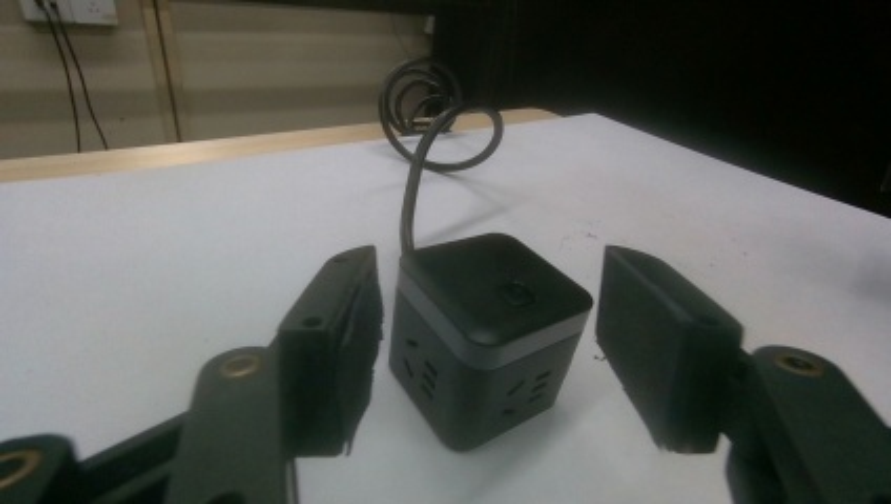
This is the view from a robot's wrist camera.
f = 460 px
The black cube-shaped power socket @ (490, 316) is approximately 0.072 metres in width.
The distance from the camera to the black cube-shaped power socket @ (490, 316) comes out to 0.154 metres.
